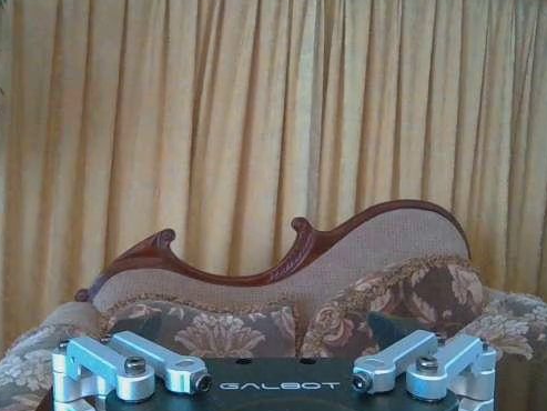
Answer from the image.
nearer the camera, point (533,31) or point (249,4): point (249,4)
depth of point (375,33): 2.53m
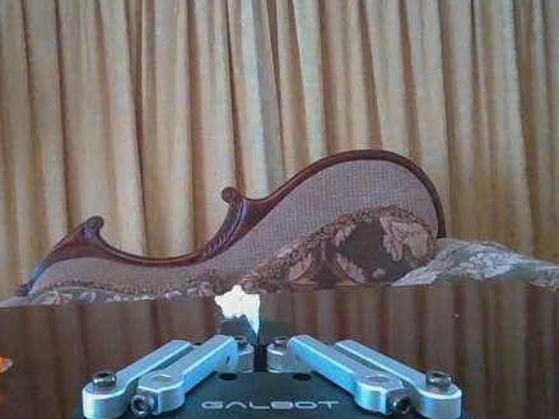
nearer the camera, point (264,117) or point (403,256): point (403,256)
depth of point (525,325): 0.58m
